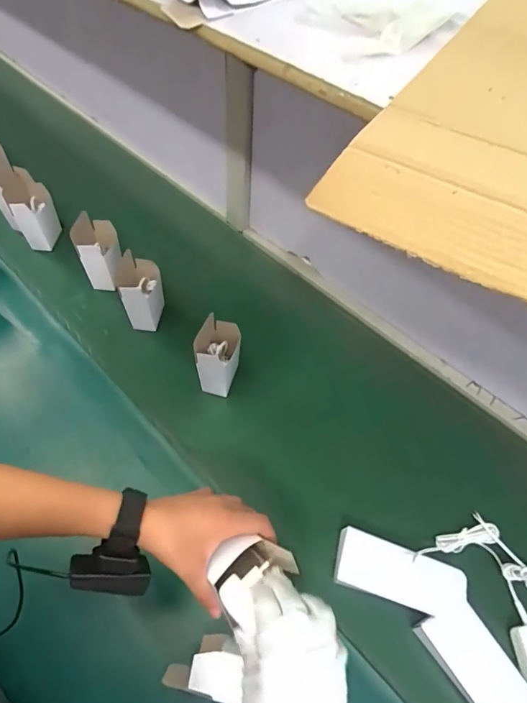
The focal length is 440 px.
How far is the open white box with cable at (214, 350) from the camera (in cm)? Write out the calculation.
Edges: (227, 321), (204, 392)
True size ≈ 11.5 cm
Size in the image = sqrt((227 - 204)^2 + (392 - 321)^2) = 75 px
Distance = focal length * true size / size in the image = 440 * 11.5 / 75 = 67.5 cm
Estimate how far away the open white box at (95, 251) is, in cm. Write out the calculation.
Edges: (81, 212), (115, 290)
True size ≈ 15.5 cm
Size in the image = sqrt((115 - 81)^2 + (290 - 212)^2) = 85 px
Distance = focal length * true size / size in the image = 440 * 15.5 / 85 = 80.2 cm
